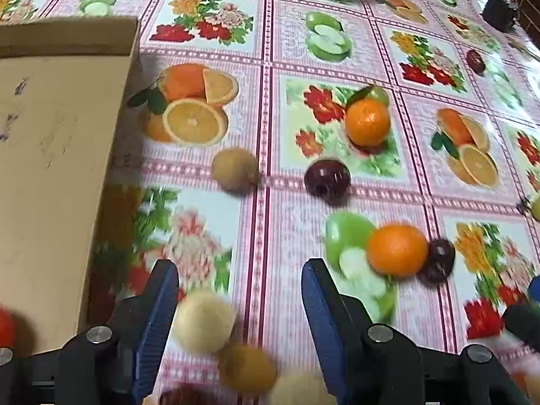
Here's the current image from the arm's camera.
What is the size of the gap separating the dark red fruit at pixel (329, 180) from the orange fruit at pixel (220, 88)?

about 8.6cm

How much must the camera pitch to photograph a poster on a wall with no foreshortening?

about 59°

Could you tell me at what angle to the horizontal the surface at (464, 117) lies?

about 0°

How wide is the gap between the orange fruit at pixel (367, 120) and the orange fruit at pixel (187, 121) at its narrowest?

about 8.5cm

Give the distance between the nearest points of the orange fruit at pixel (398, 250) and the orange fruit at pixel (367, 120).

about 7.1cm

